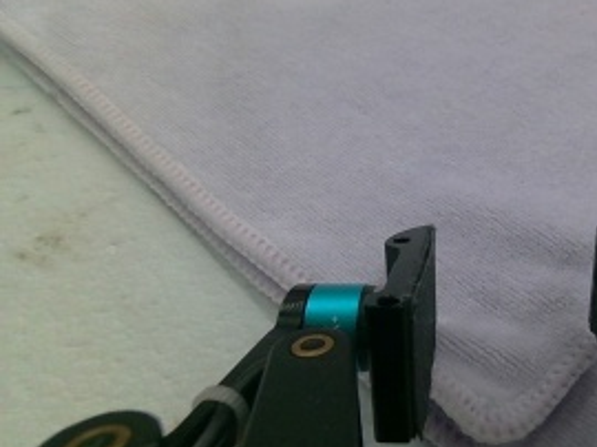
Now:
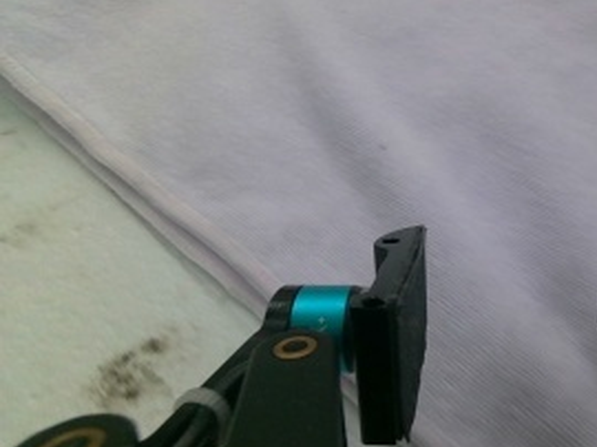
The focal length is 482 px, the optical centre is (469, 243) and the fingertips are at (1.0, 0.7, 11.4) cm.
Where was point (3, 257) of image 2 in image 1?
[23, 279]
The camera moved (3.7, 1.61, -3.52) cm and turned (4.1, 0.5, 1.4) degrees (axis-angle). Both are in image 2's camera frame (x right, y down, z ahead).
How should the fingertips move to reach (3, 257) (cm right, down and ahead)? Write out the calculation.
Match in image 1: (23, 279)
Lens distortion: small
Corrected for the turn = (23, 279) rotated by (-4.1, -0.5, -1.4) degrees = (13, 326)
Disparity in y = 326 - 257 = 69 px
Pixels from centre = 326 - 243 = 83 px
Depth = (focal length * move down - pixels from centre * move ahead) / disparity = (482 * 1.61 - 83 * (-3.52)) / 69 = (776.02 - (-292.16)) / 69 = 1068.18 / 69 = 15.5 cm
Right of the camera = (x - centre x) * depth / focal length = (3 - 469) * 15.5 / 482 = -15.0 cm
Down from the camera = (y - centre y) * depth / focal length = (257 - 243) * 15.5 / 482 = 0.5 cm
From the fingertips = (right, down, depth) - fingertips = (-15.0, 0.5, 15.5) - (1.0, 0.7, 11.4) = (-16.0, -0.2, 4.1) cm
Is that point where the fingertips would close? no
